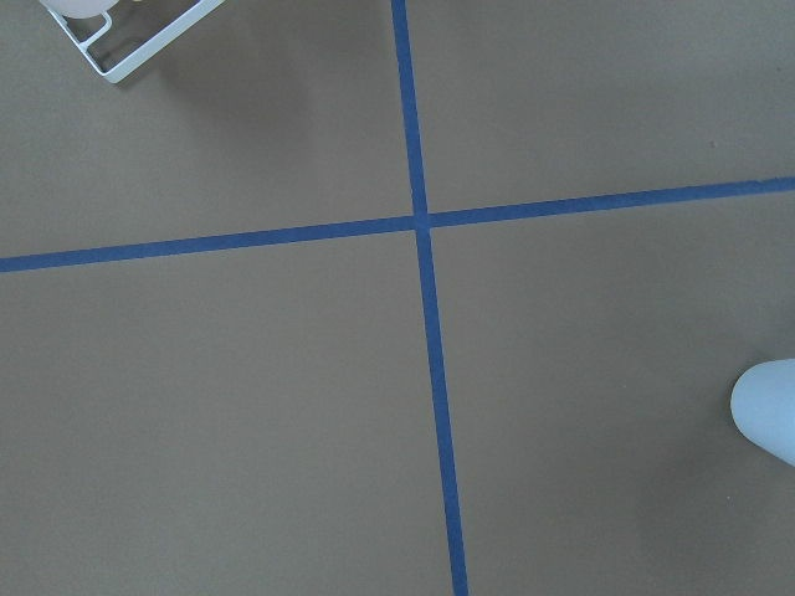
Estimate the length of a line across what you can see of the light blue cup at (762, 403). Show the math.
Physical span ≈ 5.6 cm
Edge pixels: (762, 363), (762, 448)
Span in the image = 448 - 363 = 85 px
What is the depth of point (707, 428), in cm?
39.3
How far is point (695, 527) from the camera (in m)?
0.39
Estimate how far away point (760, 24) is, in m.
0.40
